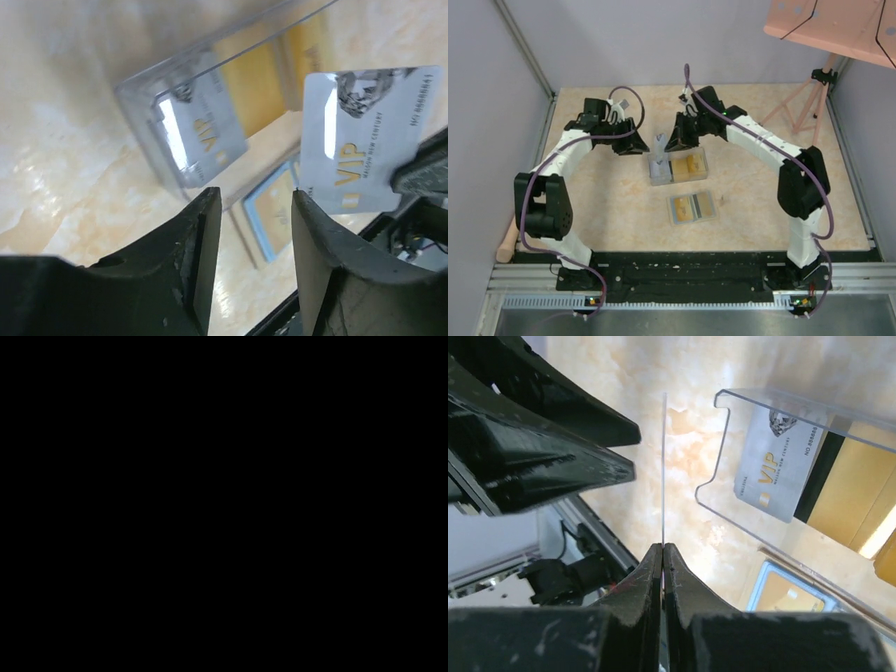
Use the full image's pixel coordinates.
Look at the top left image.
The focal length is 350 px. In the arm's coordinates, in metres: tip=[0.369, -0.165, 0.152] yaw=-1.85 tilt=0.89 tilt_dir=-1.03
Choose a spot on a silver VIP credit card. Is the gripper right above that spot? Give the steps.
Silver VIP credit card: at (369, 138)
Going straight down, the gripper lands at: (132, 143)
Gap right in the picture ~ 0.048 m
Gap up in the picture ~ 0.023 m
Picture right, in the arm's axes = (cos(yaw), sin(yaw)) = (cos(-1.85), sin(-1.85)) = (-0.276, -0.961)
Picture up, in the arm's axes = (-sin(yaw), cos(yaw)) = (0.961, -0.276)
Move = gap right * picture right + gap up * picture up = 0.048 * (-0.276, -0.961) + 0.023 * (0.961, -0.276) = (0.009, -0.052) m
New position = tip + move = (0.369, -0.165) + (0.009, -0.052) = (0.378, -0.217) m
Length of the move = sqrt(0.009**2 + (-0.052)**2) = 0.053 m
Lined up (within 0.02 m)? 0.053 >= 0.02, so no
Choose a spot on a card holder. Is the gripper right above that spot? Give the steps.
Card holder: at (273, 210)
Going straight down, the gripper lands at: (132, 143)
Gap right in the picture ~ 0.140 m
Gap up in the picture ~ -0.093 m
Picture right, in the arm's axes = (cos(yaw), sin(yaw)) = (cos(-1.85), sin(-1.85)) = (-0.276, -0.961)
Picture up, in the arm's axes = (-sin(yaw), cos(yaw)) = (0.961, -0.276)
Move = gap right * picture right + gap up * picture up = 0.140 * (-0.276, -0.961) + (-0.093) * (0.961, -0.276) = (-0.128, -0.109) m
New position = tip + move = (0.369, -0.165) + (-0.128, -0.109) = (0.241, -0.274) m
Length of the move = sqrt((-0.128)**2 + (-0.109)**2) = 0.168 m
Lined up (within 0.02 m)? 0.168 >= 0.02, so no
